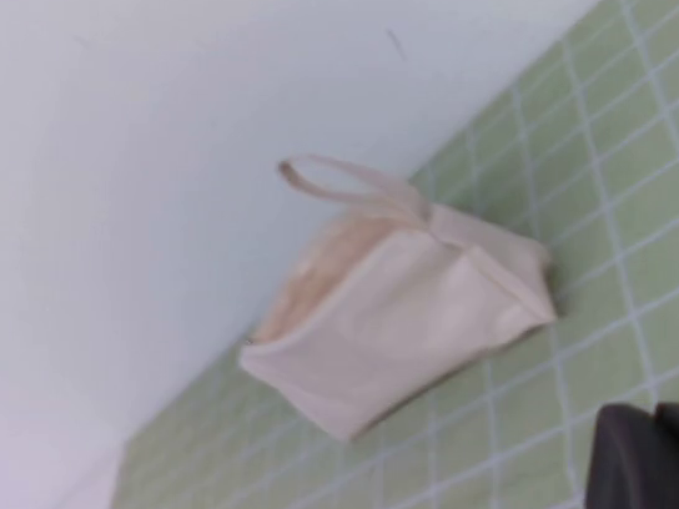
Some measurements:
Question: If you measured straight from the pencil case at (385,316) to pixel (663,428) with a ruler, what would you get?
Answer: About 31.5cm

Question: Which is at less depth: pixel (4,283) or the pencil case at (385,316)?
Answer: The pencil case at (385,316)

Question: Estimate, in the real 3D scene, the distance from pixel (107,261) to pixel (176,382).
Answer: About 19.5cm

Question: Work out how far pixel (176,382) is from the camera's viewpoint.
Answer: About 87.8cm

